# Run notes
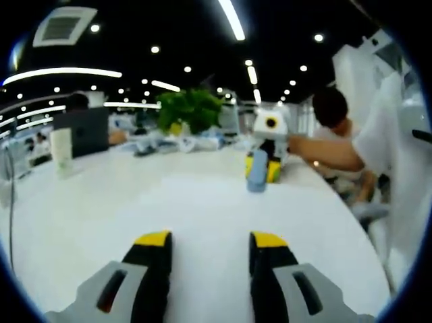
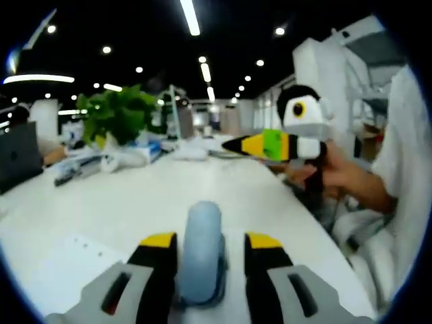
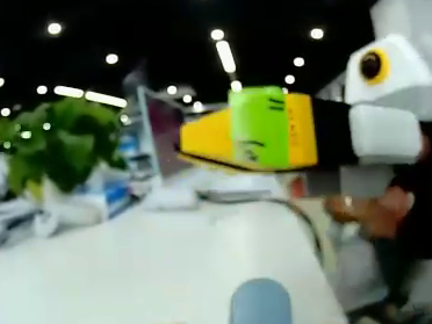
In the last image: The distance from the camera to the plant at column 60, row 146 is 39.6 centimeters.
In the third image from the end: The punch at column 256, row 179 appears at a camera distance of 20.5 centimeters.
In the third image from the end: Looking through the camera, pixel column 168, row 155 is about 47.6 centimeters away.
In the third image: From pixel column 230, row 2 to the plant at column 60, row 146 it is 333.4 centimeters.
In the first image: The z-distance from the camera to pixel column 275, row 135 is 29.7 centimeters.
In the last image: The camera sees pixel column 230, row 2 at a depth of 289.8 centimeters.
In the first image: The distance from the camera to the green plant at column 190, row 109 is 48.9 centimeters.
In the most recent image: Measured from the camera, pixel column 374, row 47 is 13.5 centimeters away.
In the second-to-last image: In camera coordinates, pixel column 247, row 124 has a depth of 589.4 centimeters.
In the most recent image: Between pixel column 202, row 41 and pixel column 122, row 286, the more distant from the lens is pixel column 202, row 41.
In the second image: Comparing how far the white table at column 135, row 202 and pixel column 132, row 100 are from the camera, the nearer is the white table at column 135, row 202.
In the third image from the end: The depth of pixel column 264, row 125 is 29.8 centimeters.
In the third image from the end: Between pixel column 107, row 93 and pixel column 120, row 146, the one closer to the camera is pixel column 120, row 146.
